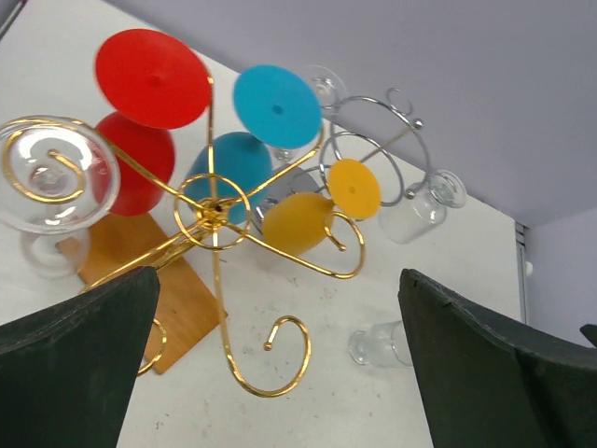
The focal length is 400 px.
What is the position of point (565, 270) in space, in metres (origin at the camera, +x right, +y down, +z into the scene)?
(0.636, 0.110, 0.962)

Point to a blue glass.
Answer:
(234,163)

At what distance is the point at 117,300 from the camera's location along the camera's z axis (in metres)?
0.114

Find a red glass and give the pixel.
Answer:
(136,154)

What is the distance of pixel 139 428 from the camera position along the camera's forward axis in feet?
1.625

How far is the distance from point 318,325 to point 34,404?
1.998ft

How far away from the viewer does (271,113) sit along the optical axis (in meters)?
0.315

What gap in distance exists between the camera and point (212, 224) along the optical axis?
0.287m

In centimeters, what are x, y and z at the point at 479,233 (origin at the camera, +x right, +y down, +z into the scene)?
(42.6, 2.3, 95.2)

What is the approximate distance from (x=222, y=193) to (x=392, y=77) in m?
0.512

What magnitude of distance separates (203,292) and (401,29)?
496 mm

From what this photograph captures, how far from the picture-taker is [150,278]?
14.0 cm

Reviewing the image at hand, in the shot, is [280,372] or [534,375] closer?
[534,375]

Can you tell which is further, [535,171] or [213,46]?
[535,171]

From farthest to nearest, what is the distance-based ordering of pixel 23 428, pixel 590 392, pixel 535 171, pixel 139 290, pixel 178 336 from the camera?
pixel 535 171 → pixel 178 336 → pixel 139 290 → pixel 23 428 → pixel 590 392

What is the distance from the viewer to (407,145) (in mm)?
864

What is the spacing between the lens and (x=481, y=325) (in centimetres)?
8.9

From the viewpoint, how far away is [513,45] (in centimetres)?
61.4

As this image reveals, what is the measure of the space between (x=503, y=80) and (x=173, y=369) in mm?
682
